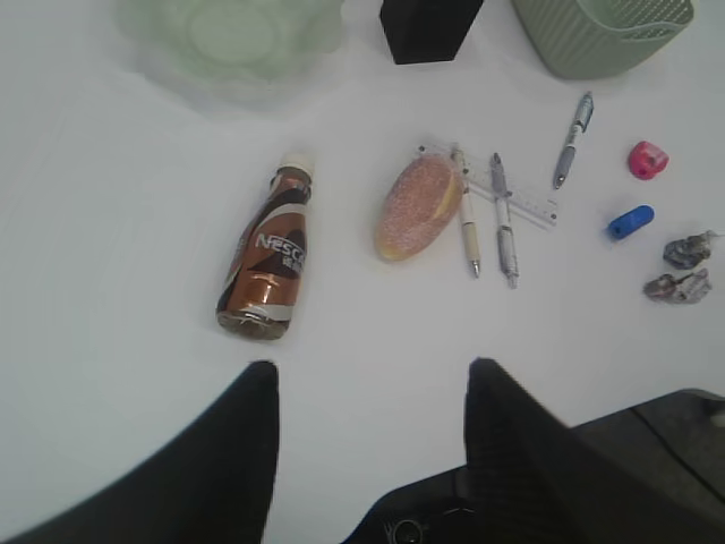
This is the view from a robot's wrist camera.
1. Compute the norm of the vector from the spot at pixel (109, 116) to the bottle at (266, 266). Roughly is fine.
22 cm.
2. Based on this photo, what's the distance between the spot at pixel (150, 247) and the spot at pixel (282, 467)? Roughly is fine.
21 cm.
3. Does the spot at pixel (640, 513) or the bottle at (266, 266) sit farther from the camera?
The bottle at (266, 266).
